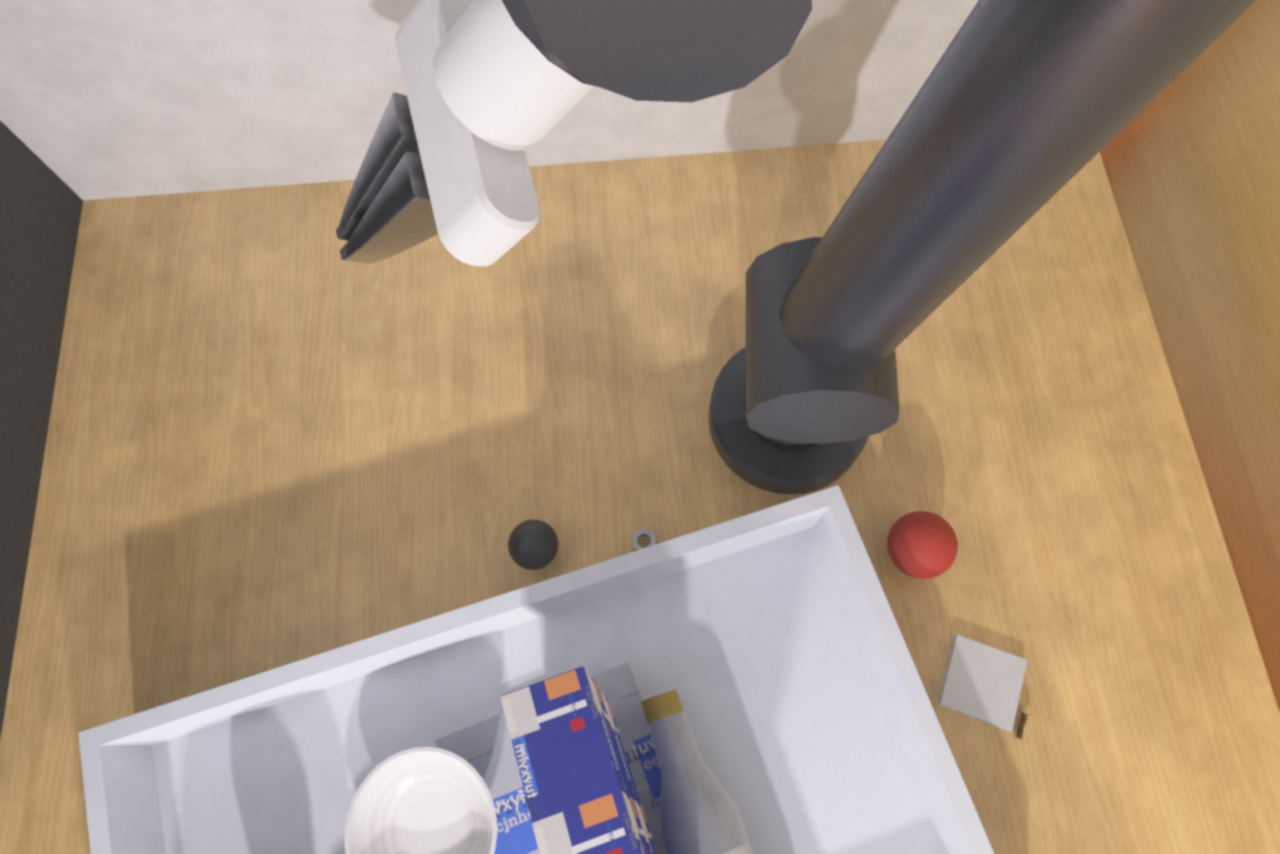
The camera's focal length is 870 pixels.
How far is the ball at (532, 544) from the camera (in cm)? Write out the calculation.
True size ≈ 4.1 cm
Endpoints: (515, 562), (550, 527)
Size in the image = sqrt((550 - 515)^2 + (562 - 527)^2) = 49 px
Distance from the camera = focal length * true size / size in the image = 870 * 4.1 / 49 = 72.8 cm
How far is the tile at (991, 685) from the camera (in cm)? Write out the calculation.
True size ≈ 6.0 cm
Endpoints: (946, 669), (1019, 695)
Size in the image = sqrt((1019 - 946)^2 + (695 - 669)^2) = 77 px
Distance from the camera = focal length * true size / size in the image = 870 * 6.0 / 77 = 67.8 cm
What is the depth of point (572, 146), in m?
0.870
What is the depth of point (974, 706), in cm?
70.5
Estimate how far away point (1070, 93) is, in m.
0.338
